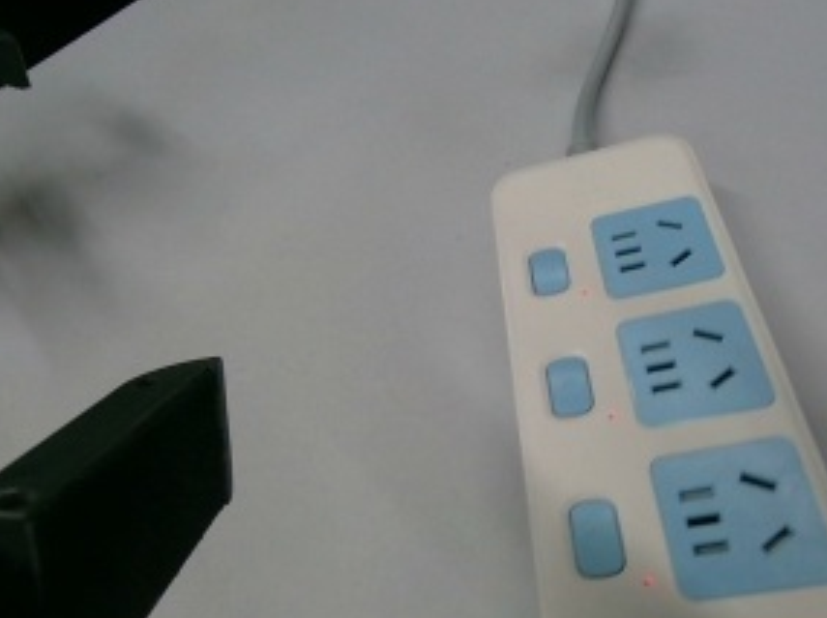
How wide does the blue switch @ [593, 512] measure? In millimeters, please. 12
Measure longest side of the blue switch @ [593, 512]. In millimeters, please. 18
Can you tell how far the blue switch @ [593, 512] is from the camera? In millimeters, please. 154
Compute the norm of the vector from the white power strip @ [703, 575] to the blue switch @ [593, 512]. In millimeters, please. 28
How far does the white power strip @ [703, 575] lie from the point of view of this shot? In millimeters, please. 139
